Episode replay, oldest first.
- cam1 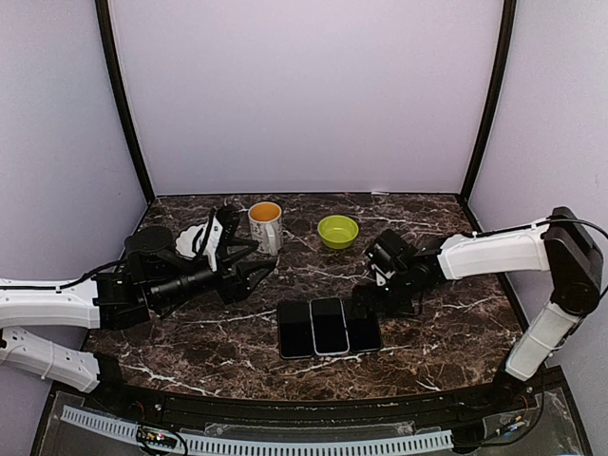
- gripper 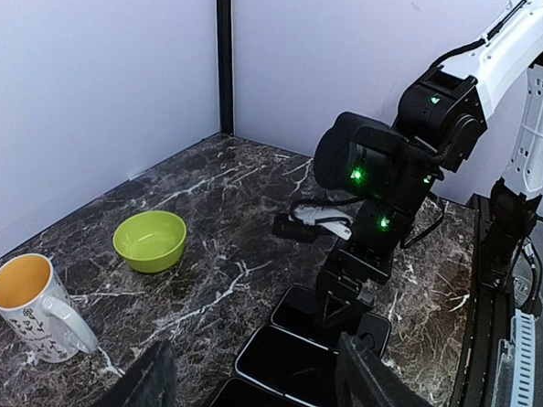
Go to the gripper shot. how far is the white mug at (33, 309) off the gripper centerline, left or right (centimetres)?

22.5 centimetres to the left

